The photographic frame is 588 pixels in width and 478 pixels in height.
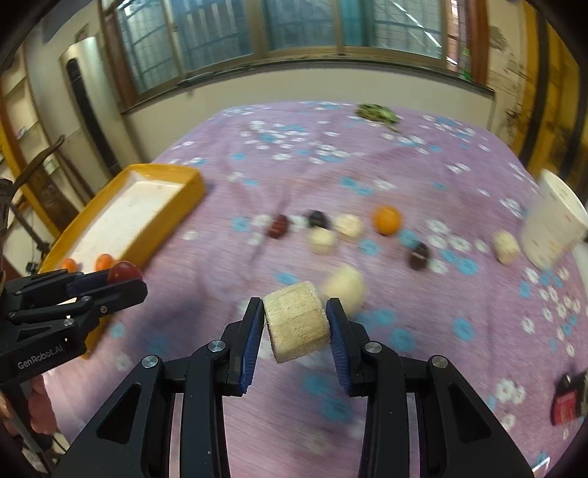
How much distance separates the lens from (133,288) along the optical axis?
0.398 ft

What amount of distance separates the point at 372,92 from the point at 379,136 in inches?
34.08

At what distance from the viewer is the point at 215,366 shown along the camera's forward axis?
6.9 cm

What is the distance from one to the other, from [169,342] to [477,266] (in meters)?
0.33

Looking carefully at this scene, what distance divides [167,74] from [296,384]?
2.11m

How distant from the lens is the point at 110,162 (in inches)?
50.85

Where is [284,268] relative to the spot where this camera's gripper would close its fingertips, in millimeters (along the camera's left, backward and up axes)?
(8, -88, 14)

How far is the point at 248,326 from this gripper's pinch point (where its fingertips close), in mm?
44

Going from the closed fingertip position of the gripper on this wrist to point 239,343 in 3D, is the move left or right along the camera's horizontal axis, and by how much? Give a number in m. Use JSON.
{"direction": "left", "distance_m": 0.021}

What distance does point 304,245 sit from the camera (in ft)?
0.76

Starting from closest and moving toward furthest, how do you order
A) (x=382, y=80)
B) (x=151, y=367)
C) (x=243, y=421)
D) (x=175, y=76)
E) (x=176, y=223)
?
(x=151, y=367), (x=243, y=421), (x=176, y=223), (x=382, y=80), (x=175, y=76)

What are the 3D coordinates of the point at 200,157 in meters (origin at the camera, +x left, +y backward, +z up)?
(0.191, -0.418, 0.181)

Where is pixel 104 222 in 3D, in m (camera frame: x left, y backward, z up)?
(0.353, -0.313, 0.042)

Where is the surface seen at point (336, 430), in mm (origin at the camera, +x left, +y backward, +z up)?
(-31, -120, -132)

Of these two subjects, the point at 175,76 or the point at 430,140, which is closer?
the point at 430,140

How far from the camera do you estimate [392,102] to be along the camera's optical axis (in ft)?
3.13

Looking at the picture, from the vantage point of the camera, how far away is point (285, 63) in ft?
3.11

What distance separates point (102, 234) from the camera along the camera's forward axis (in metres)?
0.29

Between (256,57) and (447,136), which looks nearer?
(447,136)

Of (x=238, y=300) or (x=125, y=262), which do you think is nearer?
(x=125, y=262)

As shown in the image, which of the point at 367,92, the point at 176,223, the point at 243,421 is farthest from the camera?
the point at 367,92

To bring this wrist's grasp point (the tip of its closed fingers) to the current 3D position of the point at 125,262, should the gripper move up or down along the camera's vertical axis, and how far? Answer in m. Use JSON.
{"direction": "up", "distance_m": 0.024}

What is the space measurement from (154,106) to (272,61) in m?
1.02

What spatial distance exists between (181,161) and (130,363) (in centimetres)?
40.8

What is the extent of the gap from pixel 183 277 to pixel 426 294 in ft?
0.81

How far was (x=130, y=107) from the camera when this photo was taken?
128.6cm

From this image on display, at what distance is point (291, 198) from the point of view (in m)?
0.28
